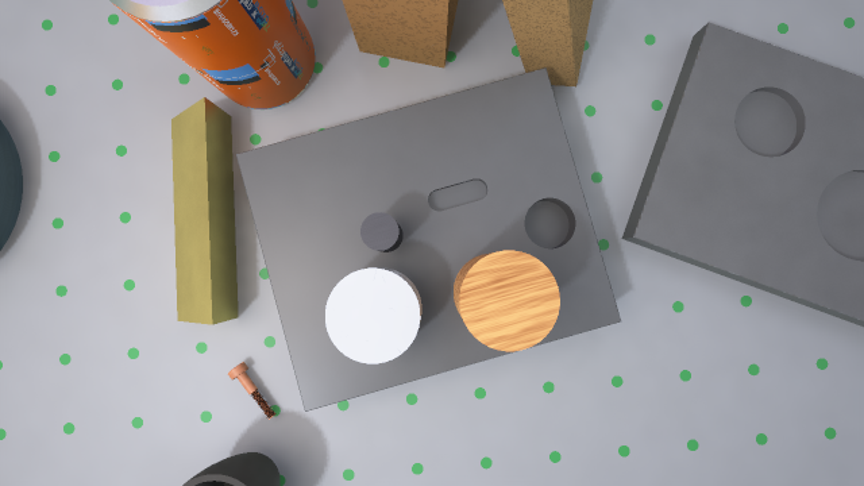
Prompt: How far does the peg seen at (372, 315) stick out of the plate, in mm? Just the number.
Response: 35

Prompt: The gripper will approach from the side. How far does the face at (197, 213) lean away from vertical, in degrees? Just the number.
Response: 46

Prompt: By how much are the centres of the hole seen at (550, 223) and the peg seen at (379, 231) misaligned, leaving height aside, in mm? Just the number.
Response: 89

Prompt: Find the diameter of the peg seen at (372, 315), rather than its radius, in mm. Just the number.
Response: 45

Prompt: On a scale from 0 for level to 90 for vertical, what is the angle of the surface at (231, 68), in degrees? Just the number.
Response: 90

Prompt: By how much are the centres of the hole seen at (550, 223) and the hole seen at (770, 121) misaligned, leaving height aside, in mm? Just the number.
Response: 150

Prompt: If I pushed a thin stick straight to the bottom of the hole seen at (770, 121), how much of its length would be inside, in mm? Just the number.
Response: 7

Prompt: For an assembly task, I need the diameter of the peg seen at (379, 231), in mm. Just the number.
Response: 18

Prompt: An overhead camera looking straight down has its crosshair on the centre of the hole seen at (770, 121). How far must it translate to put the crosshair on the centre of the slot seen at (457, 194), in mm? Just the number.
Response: 193

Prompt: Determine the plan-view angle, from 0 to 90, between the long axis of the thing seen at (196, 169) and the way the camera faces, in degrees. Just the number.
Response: 0

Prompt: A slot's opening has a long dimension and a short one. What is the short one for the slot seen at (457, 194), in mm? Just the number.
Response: 12

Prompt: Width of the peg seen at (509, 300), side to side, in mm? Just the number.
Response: 42

